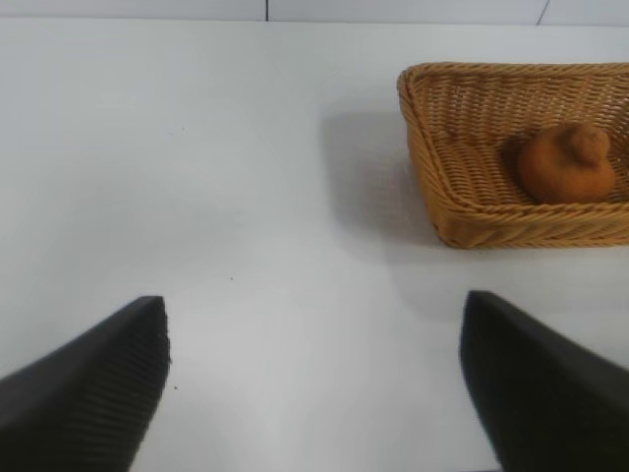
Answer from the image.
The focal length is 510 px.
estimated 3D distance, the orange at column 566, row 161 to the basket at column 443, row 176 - 0.14 m.
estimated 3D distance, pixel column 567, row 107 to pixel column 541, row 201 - 0.12 m.
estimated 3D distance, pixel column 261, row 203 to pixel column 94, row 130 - 0.19 m.
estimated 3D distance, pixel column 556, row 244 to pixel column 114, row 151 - 0.42 m.
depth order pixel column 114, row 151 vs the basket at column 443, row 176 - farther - Pixel column 114, row 151.
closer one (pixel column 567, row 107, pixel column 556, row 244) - Pixel column 556, row 244.
